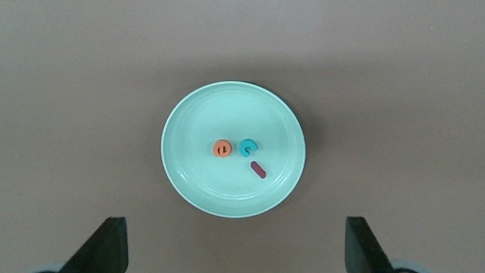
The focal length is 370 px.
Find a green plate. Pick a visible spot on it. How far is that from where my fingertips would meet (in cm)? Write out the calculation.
Where the fingertips would meet: at (237, 225), depth ≈ 16.4 cm
Green plate: at (233, 112), depth ≈ 51.3 cm
Ahead = object depth - fingertip depth = 51.3 - 16.4 = 34.9 cm
Right of the fingertips ≈ -2.7 cm
Down from the fingertips ≈ -2.5 cm
Distance = sqrt(ahead^2 + right^2 + down^2) = sqrt(34.9^2 + (-2.7)^2 + (-2.5)^2) = 35.1 cm
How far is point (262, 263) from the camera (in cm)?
56.3
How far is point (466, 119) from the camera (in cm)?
51.3
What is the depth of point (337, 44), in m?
0.50
